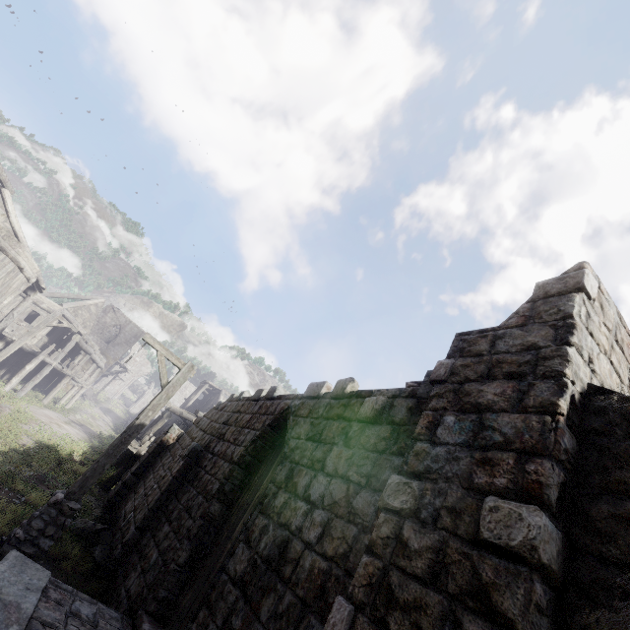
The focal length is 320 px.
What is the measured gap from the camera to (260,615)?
3482 mm

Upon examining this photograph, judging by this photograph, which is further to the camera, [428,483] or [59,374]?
[59,374]

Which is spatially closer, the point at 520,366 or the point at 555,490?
the point at 555,490

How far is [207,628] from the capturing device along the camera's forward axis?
396 cm

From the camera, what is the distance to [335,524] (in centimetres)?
363

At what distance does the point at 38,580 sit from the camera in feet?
15.8

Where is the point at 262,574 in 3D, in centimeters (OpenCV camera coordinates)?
(-66, 323, 393)

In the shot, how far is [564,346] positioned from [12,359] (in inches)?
1154

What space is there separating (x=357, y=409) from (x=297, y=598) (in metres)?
2.35

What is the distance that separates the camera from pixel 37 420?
16828mm

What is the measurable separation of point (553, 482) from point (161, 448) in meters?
14.2

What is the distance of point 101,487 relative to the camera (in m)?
13.9

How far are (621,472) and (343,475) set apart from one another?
2.81 metres

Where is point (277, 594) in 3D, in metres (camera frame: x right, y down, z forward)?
(-0.42, 3.13, 3.53)

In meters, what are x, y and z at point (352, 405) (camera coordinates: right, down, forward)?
(0.61, 1.45, 5.08)

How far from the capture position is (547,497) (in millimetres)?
2098

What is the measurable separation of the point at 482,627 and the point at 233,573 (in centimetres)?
370

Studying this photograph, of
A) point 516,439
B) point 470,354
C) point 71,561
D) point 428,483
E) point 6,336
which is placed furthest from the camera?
point 6,336

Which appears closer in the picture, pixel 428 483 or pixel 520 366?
pixel 428 483

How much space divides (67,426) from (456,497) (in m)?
25.9

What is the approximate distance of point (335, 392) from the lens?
5609mm

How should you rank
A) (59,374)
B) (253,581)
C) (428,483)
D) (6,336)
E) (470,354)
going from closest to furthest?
(428,483) → (470,354) → (253,581) → (6,336) → (59,374)

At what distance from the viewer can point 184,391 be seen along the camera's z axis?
67312mm
